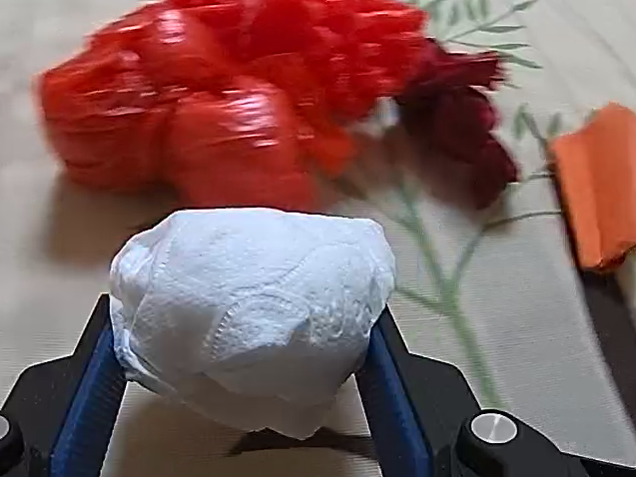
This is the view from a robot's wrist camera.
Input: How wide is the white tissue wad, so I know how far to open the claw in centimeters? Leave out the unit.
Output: 4.2
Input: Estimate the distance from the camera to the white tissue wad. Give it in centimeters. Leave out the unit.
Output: 9.1
